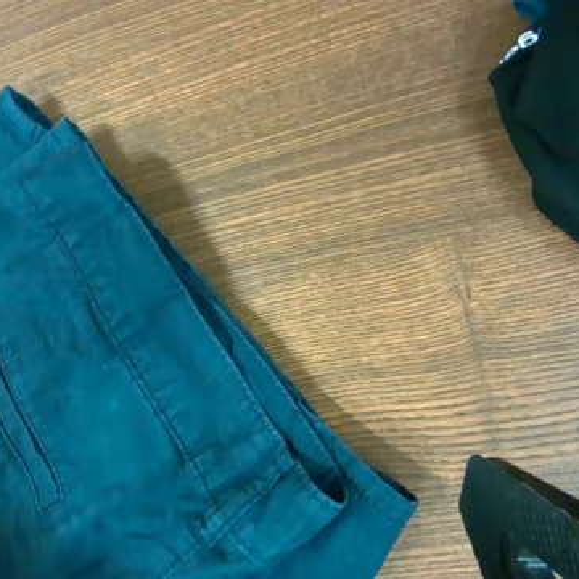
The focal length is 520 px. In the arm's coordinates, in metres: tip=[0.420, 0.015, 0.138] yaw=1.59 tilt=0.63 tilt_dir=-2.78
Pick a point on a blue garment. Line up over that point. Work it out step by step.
Blue garment: at (155, 464)
Where the gripper would land: (299, 419)
Offset right in the picture ≈ -0.062 m
Offset up in the picture ≈ -0.020 m
Picture right, in the arm's axes = (cos(yaw), sin(yaw)) = (cos(1.59), sin(1.59)) = (-0.019, 1.000)
Picture up, in the arm's axes = (-sin(yaw), cos(yaw)) = (-1.000, -0.019)
Move = offset right × picture right + offset up × picture up = -0.062 × (-0.019, 1.000) + (-0.020) × (-1.000, -0.019) = (0.021, -0.062) m
New position = tip + move = (0.420, 0.015) + (0.021, -0.062) = (0.441, -0.047) m
Distance to move = √(0.021² + (-0.062)²) = 0.065 m
Lined up before moving (within 0.02 m)? 0.065 ≥ 0.02, so no
